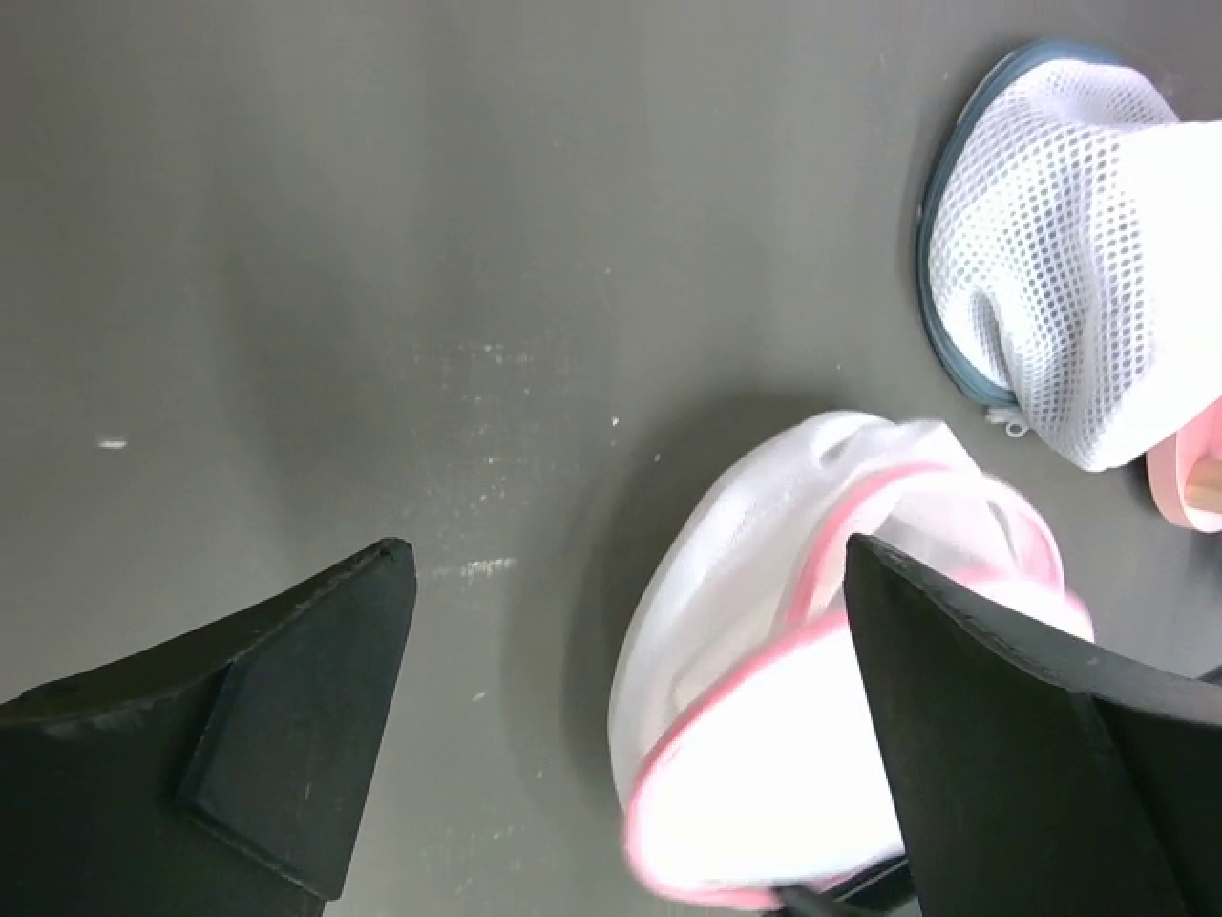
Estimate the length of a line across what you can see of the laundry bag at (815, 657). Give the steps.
Physical size: about 15.6 cm
Opposite edges: (630, 864), (982, 473)
Size in pixels = sqrt((982 - 630)^2 + (864 - 473)^2) = 526 px
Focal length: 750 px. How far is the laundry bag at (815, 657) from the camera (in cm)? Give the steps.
Distance from the camera = focal length * physical size / size in pixels = 750 * 15.6 / 526 = 22.2 cm
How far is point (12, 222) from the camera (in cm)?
14.5
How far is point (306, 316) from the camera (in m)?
0.177
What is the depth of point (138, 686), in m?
0.076
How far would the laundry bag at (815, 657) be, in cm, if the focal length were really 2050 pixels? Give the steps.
Distance from the camera = focal length * physical size / size in pixels = 2050 * 15.6 / 526 = 60.8 cm
